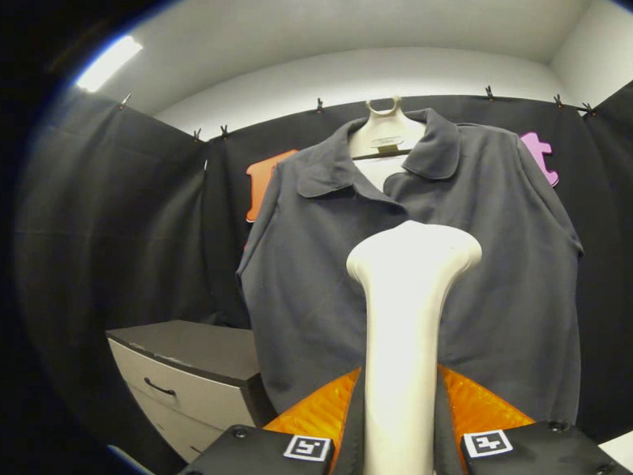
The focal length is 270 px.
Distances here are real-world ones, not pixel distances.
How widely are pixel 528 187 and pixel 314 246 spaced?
295 mm

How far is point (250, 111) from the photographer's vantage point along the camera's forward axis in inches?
74.97

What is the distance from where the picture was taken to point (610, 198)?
1.828 ft

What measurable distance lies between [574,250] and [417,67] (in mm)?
2093

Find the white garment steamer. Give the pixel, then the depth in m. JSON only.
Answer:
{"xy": [406, 347], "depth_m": 0.105}

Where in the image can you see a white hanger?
[385, 132]

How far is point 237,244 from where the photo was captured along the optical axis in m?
1.238

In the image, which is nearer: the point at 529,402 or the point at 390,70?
the point at 529,402

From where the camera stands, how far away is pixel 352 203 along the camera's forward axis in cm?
34.8

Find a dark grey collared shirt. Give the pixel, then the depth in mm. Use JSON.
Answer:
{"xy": [487, 281], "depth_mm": 250}

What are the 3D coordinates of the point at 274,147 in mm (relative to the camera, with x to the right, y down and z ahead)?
(-230, -497, 1224)

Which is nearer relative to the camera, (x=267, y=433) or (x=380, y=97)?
(x=267, y=433)

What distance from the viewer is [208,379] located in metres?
0.362

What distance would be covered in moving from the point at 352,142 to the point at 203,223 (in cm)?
109.3

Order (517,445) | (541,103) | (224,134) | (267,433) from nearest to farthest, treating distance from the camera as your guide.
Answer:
(517,445) < (267,433) < (541,103) < (224,134)

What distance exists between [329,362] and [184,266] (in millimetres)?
1068

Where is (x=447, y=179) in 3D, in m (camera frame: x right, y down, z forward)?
(0.165, -0.091, 0.308)

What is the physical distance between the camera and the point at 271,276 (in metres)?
0.364

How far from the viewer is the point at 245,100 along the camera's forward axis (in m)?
1.969

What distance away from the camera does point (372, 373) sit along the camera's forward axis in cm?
10.4
